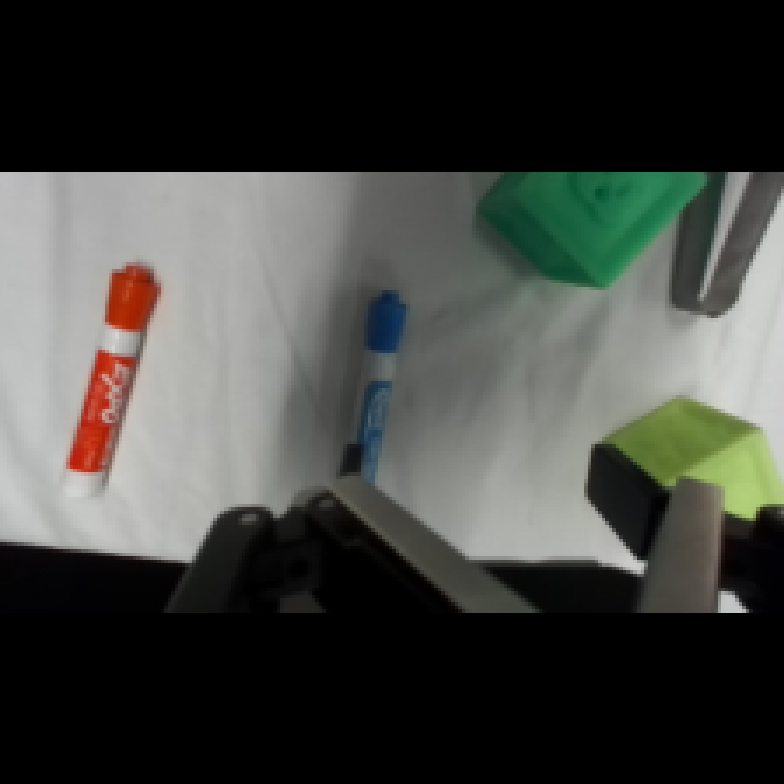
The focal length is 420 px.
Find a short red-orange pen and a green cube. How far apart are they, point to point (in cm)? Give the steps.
Short red-orange pen: pixel (113, 379), depth: about 20.7 cm
Green cube: pixel (586, 218), depth: about 16.9 cm
Offset in the image plane: about 22.3 cm
Depth offset = 20.7 - 16.9 = 3.8 cm
Straight-line distance = sqrt(offset in the image plane^2 + depth offset^2) = sqrt(22.3^2 + 3.8^2) = 22.6 cm
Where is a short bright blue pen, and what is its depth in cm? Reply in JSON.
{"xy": [376, 390], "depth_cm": 21.5}
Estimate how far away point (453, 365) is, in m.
0.232
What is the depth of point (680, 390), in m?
0.249
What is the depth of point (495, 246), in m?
0.216
